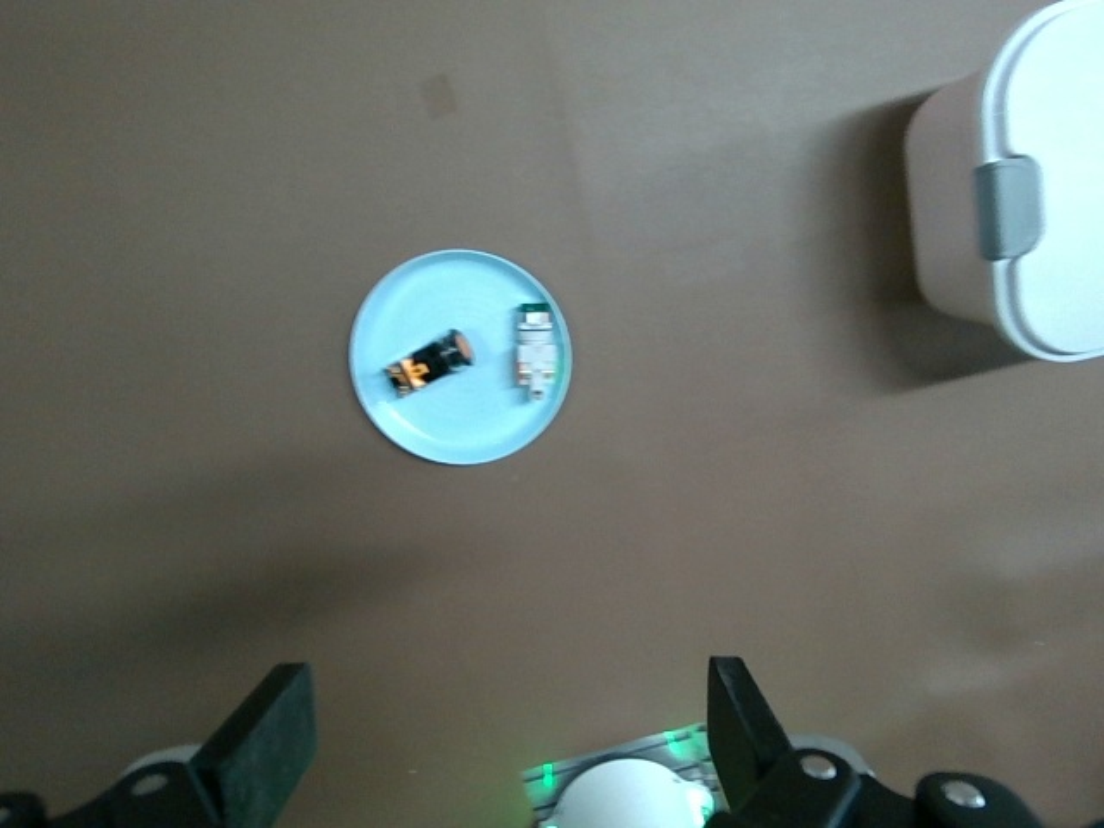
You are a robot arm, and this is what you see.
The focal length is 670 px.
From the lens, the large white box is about eighteen inches away.
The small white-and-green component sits twenty-two inches from the camera.
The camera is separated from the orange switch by twenty-two inches.
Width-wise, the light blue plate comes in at seven inches.
